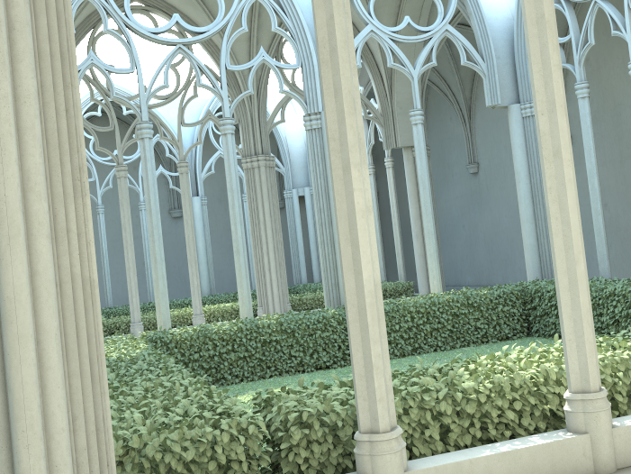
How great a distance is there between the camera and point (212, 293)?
25511 mm

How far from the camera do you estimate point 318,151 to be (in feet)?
42.6

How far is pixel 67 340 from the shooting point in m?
3.58

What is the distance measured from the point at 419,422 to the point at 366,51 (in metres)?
14.8

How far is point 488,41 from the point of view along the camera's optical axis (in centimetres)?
1400

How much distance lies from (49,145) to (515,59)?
39.3ft

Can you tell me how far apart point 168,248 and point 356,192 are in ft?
85.0

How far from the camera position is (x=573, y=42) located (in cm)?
1280

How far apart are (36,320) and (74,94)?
106 centimetres

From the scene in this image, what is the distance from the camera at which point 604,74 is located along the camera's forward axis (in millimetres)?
18384

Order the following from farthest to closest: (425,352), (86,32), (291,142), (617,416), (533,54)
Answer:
(291,142)
(86,32)
(425,352)
(617,416)
(533,54)

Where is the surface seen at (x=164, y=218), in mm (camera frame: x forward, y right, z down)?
(29380, -5542, -682)

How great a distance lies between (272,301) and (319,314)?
5.15m

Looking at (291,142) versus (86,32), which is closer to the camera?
(86,32)

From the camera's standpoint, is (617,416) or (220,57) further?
(220,57)

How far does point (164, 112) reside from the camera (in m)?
26.4

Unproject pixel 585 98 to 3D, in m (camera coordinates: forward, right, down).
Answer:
(12.72, 4.34, -2.22)

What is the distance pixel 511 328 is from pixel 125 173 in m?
8.52

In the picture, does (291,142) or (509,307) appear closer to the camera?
(509,307)

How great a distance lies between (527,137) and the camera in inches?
557

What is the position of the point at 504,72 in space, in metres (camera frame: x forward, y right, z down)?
(14.30, 3.42, -2.97)

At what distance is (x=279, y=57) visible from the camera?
701 inches

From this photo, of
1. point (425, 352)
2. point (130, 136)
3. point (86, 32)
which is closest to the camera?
point (425, 352)
